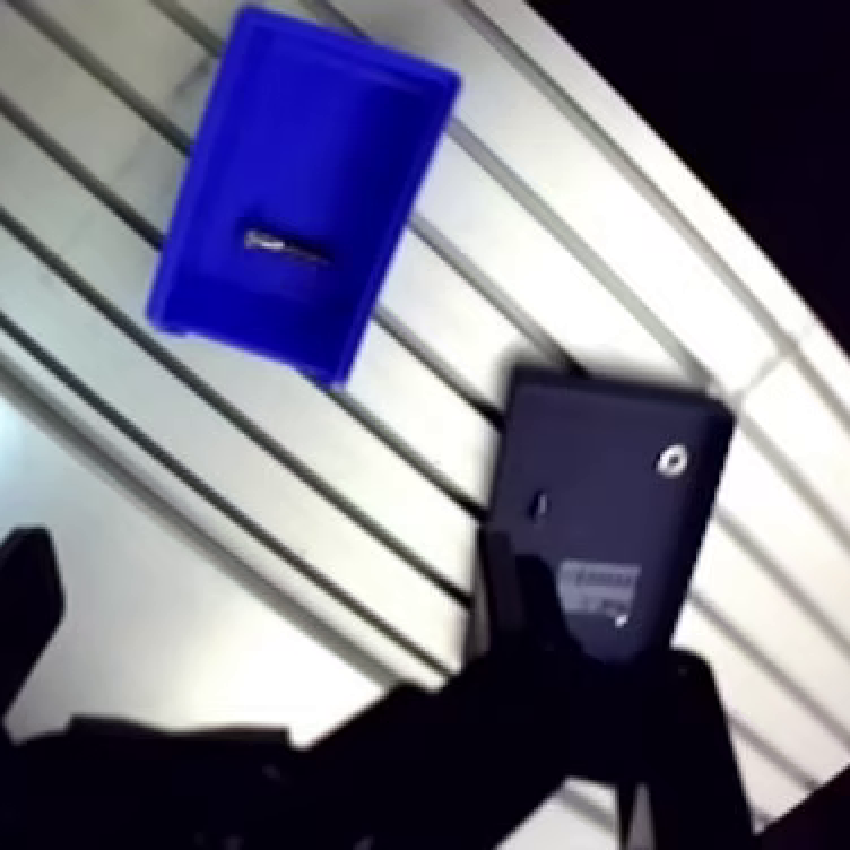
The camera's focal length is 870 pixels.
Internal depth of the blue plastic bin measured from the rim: 73mm
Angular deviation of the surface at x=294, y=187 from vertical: 88 degrees
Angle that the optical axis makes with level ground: 69 degrees
